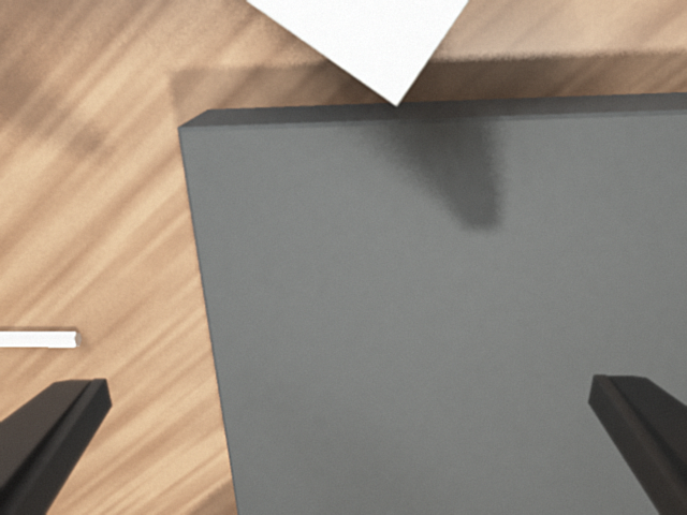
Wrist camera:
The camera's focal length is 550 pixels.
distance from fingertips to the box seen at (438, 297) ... 4 cm
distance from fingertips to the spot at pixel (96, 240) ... 9 cm
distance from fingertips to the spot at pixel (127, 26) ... 10 cm
